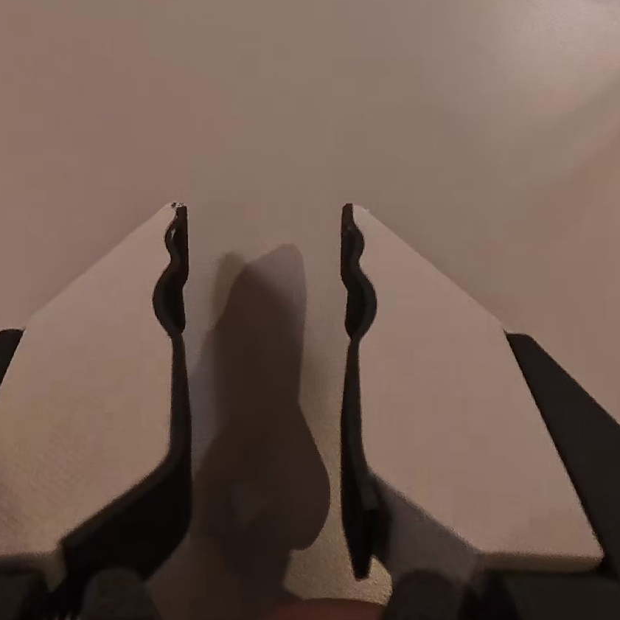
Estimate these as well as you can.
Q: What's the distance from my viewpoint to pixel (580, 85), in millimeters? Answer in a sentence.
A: The distance between the lens and pixel (580, 85) is 219mm.
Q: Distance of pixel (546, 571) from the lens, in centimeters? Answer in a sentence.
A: Looking through the camera, pixel (546, 571) is about 6.6cm away.
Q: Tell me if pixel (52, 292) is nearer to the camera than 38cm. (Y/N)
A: Y.
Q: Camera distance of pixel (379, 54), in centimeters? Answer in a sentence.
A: Seen from the camera, pixel (379, 54) lies at a depth of 20.6cm.
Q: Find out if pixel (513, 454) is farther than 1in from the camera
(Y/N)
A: Y.
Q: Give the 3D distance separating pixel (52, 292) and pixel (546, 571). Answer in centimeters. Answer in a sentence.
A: Pixel (546, 571) lies at a distance from pixel (52, 292) of about 13.6cm.
